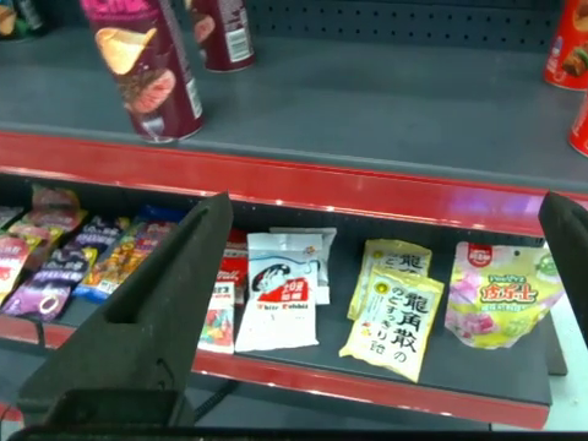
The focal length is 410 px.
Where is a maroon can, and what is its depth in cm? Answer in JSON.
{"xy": [135, 26], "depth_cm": 30.7}
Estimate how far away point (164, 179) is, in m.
0.386
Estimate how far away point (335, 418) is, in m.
1.005
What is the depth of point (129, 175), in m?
0.393
